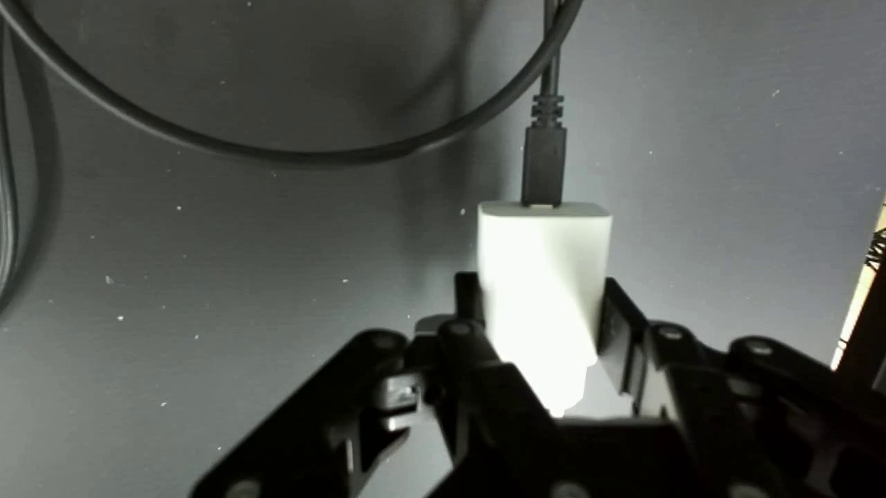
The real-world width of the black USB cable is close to one centimetre.
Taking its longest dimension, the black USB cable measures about four centimetres.
